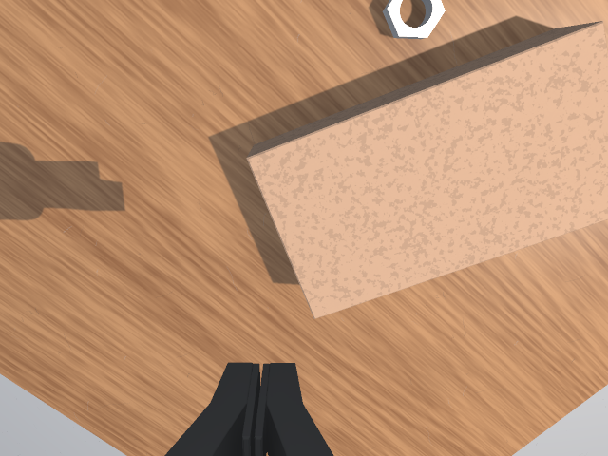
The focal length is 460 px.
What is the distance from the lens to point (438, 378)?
324mm

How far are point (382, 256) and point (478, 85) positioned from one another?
0.095 meters

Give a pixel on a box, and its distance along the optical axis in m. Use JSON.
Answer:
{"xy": [444, 170], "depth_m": 0.232}

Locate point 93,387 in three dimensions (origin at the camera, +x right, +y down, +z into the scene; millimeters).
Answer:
(-146, 110, 323)

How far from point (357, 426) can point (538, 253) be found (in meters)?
0.173

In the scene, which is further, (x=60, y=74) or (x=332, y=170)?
(x=60, y=74)

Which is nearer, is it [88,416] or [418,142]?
[418,142]

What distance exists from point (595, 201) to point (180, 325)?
253 millimetres

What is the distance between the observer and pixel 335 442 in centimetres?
34.1

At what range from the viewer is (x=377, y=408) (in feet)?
1.087

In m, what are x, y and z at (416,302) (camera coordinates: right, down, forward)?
(0.074, 0.049, 0.304)

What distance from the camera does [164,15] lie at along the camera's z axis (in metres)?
0.247

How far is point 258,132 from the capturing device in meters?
0.268

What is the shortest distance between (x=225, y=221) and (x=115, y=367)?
132 millimetres

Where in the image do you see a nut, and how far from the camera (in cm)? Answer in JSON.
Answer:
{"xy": [408, 32], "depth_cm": 23.9}

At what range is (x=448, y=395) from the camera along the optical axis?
0.328 m

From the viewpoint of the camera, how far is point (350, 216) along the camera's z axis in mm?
239

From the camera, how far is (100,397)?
1.068ft

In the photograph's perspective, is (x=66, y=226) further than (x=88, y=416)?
No
